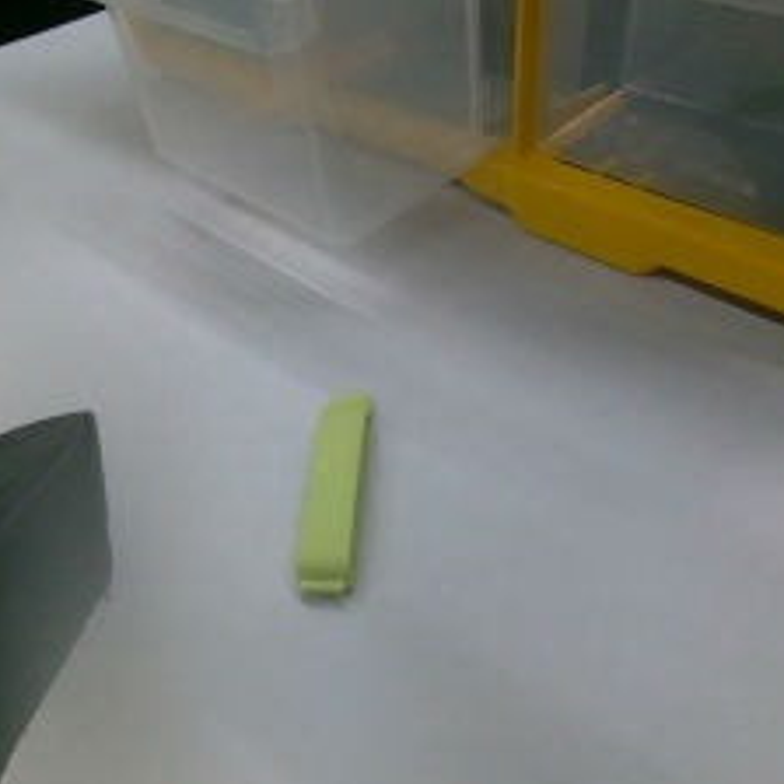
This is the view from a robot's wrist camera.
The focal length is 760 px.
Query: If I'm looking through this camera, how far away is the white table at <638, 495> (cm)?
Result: Approx. 19.5 centimeters.
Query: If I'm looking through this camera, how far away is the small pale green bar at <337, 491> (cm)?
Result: Approx. 19.7 centimeters.
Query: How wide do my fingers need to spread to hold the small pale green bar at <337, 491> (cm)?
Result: Approx. 1.5 centimeters.
